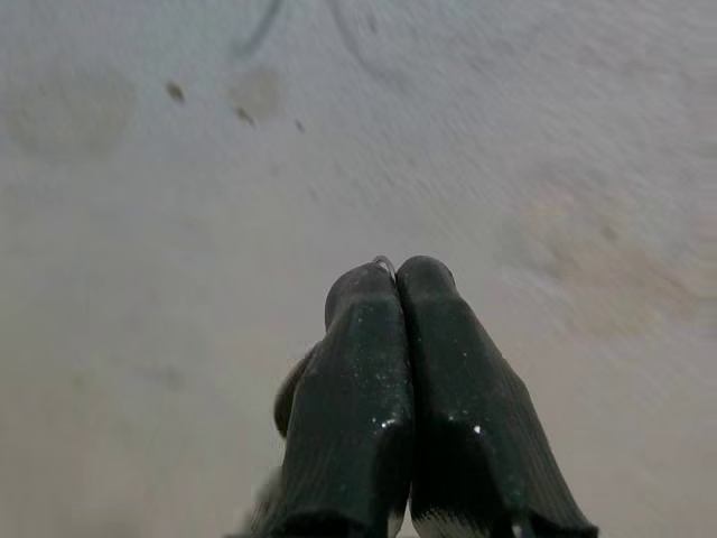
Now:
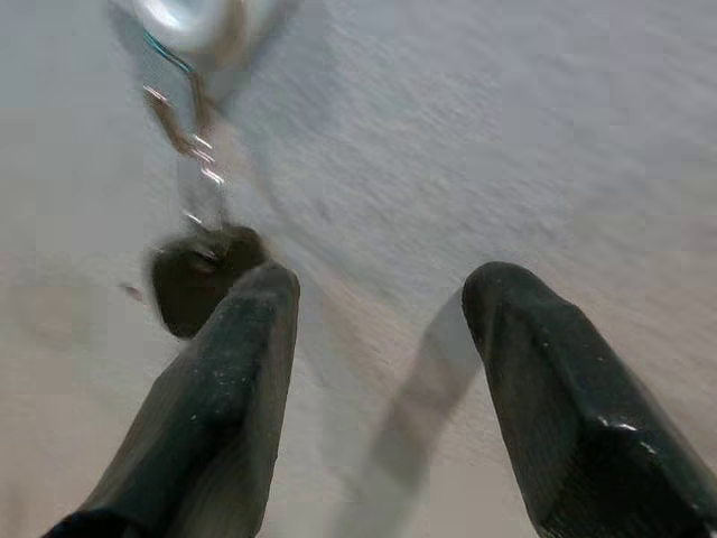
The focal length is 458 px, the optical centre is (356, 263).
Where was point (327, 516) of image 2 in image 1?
hidden
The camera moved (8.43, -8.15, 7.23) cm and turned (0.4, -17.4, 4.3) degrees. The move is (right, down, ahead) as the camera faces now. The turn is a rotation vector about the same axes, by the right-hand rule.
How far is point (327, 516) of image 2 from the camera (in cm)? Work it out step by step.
In image 1: hidden, so can't triangulate
Estimated depth ≈ 16.4 cm
